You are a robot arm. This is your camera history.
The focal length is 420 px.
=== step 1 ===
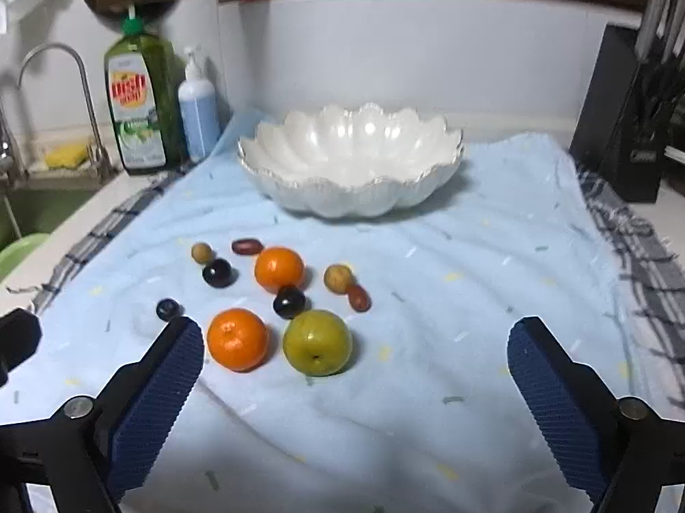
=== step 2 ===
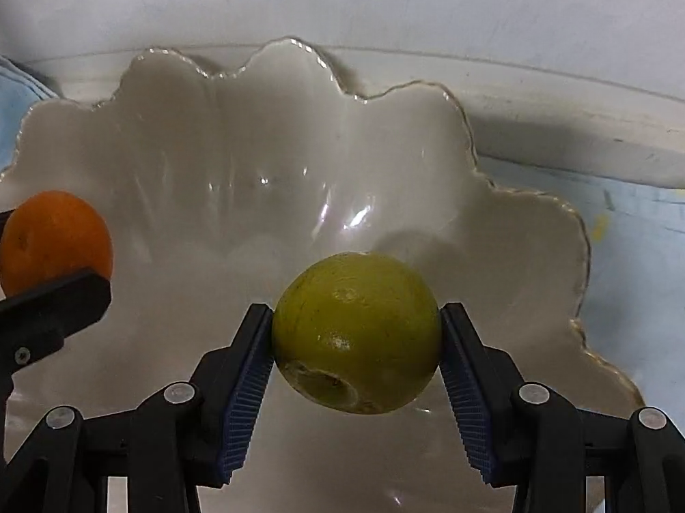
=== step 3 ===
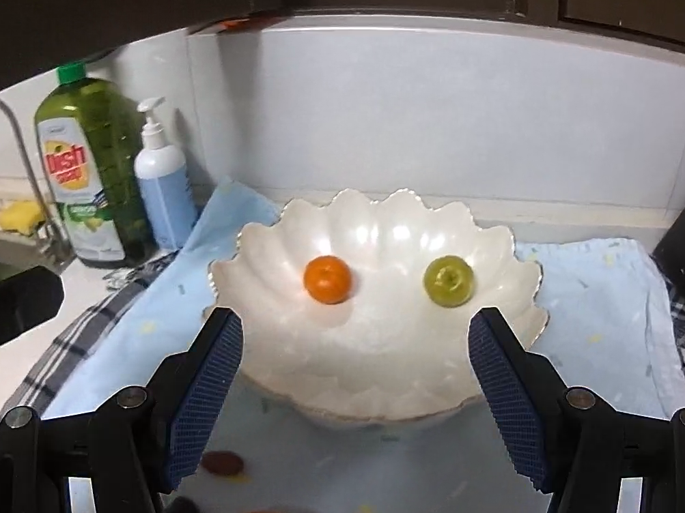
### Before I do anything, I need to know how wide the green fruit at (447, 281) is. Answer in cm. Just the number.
4.8

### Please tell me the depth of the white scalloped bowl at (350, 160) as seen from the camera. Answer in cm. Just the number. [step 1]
61.1

